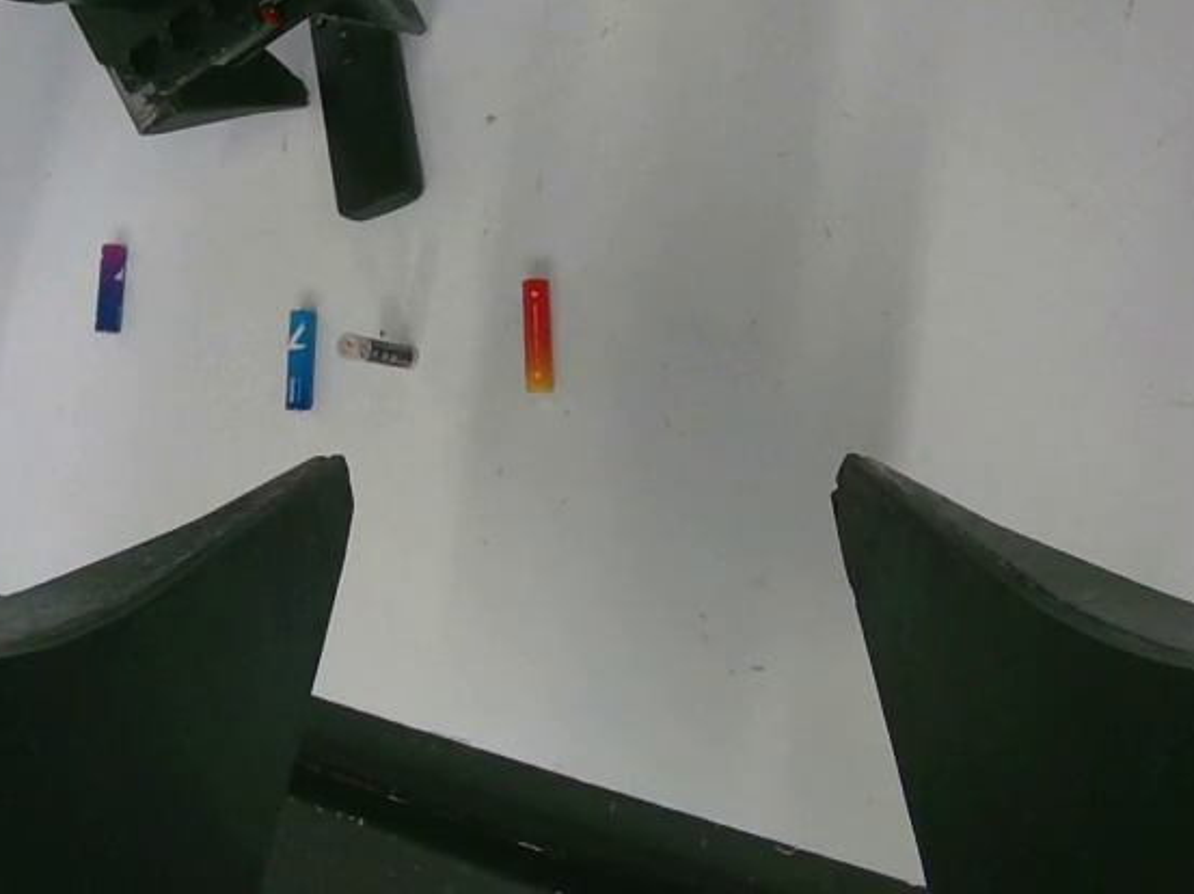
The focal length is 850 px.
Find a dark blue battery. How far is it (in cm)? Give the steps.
Pixel: (301, 320)
Endpoints: (299, 409), (304, 310)
Span in the image = √((304 - 299)² + (409 - 310)²) = 99 px
Real span ≈ 4.3 cm
Depth = focal length · real span / span in the image = 850 · 4.3 / 99 = 36.9 cm
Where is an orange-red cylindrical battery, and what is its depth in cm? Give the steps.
Pixel: (536, 288)
Endpoints: (536, 279), (540, 391)
Span in the image = √((540 - 536)² + (391 - 279)²) = 112 px
Real span ≈ 4.3 cm
Depth = focal length · real span / span in the image = 850 · 4.3 / 112 = 32.6 cm
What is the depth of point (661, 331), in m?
0.313
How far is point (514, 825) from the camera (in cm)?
32.3
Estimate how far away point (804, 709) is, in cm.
28.5
